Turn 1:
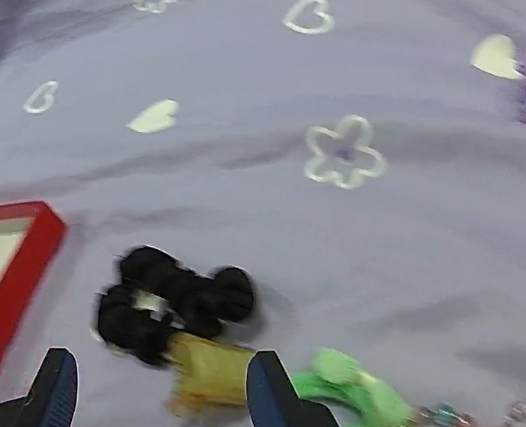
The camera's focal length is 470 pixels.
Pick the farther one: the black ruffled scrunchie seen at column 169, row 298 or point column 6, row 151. Point column 6, row 151 is farther.
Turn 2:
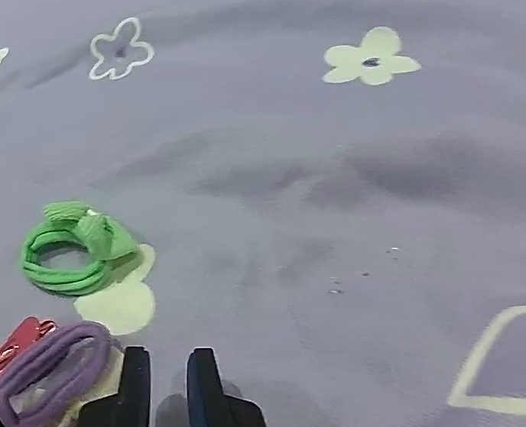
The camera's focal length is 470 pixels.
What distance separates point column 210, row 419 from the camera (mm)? Maybe 88 mm.
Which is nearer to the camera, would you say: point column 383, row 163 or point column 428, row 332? Going with point column 428, row 332.
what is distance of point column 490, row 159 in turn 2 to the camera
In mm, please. Looks like 150 mm.
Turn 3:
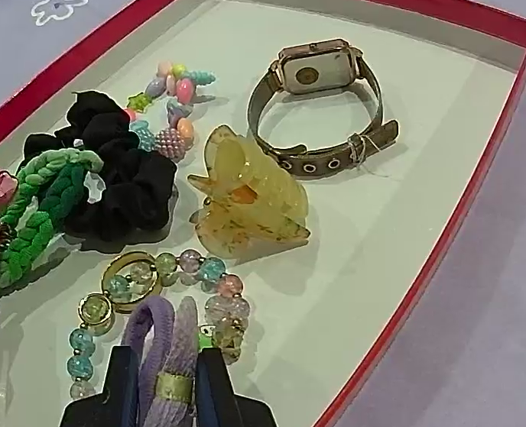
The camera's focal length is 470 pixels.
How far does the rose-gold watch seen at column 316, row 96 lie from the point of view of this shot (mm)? It's 210 mm away.
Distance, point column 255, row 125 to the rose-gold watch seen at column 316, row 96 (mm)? roughly 35 mm
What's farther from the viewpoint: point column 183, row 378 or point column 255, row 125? Point column 255, row 125 is further.
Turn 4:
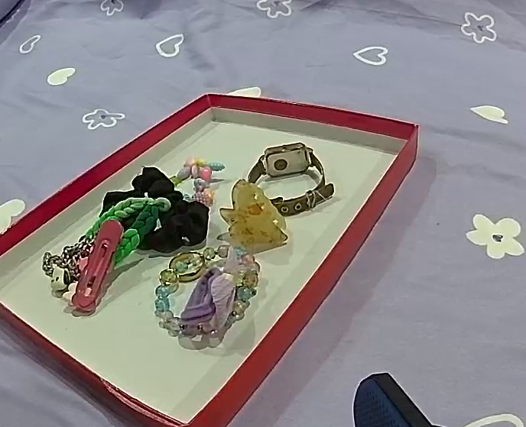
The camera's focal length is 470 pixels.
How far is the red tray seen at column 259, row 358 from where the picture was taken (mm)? The depth is 204 mm.
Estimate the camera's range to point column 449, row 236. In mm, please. I'd estimate 293 mm.
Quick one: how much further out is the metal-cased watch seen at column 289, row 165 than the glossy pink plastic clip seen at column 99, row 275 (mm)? 90 mm farther.
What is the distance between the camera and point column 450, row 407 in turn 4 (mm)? Looks like 199 mm.
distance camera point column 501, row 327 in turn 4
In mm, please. I'd estimate 234 mm.
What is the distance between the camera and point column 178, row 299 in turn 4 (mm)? 266 mm, roughly.
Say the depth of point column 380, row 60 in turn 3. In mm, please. Looks like 217 mm.
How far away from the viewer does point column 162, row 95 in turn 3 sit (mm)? About 231 mm from the camera.
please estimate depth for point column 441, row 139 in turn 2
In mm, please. The camera is 159 mm from point column 441, row 139 in turn 2.
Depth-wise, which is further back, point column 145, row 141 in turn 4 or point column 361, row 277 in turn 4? I think point column 145, row 141 in turn 4.
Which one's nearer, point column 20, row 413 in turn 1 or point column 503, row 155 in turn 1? Closer: point column 20, row 413 in turn 1
